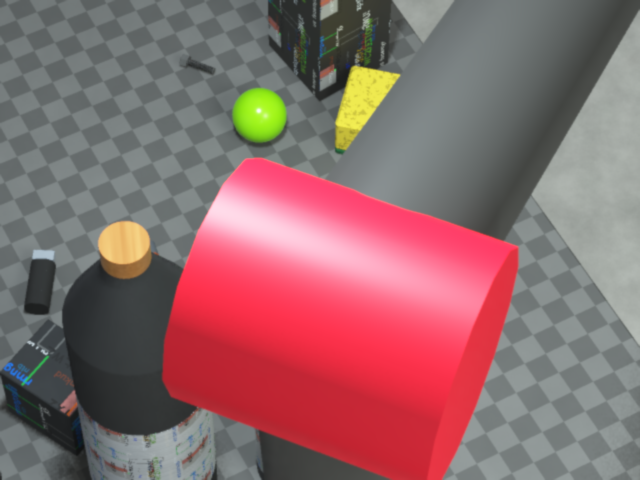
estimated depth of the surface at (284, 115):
1.61 meters
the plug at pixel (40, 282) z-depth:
1.53 meters
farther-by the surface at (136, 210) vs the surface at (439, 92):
0.71 meters
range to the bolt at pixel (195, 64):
1.66 meters
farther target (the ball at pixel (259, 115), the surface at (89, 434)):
the ball at pixel (259, 115)
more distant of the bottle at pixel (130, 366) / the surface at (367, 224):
the bottle at pixel (130, 366)
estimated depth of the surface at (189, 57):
1.67 meters
